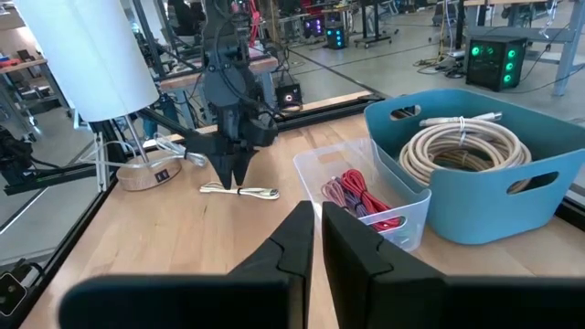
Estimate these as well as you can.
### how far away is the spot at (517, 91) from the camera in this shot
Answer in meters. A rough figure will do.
2.88 meters.

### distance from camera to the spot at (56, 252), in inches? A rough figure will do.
19 inches.

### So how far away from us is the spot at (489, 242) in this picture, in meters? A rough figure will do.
0.37 meters.

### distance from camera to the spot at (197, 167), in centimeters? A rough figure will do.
71 centimeters.

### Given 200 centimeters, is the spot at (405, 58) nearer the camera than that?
No.

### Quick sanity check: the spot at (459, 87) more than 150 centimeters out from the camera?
Yes.

